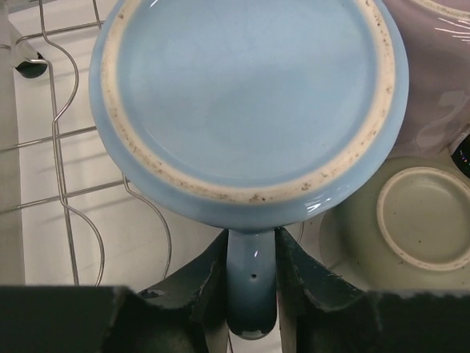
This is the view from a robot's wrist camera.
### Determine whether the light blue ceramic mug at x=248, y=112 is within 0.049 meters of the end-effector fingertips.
no

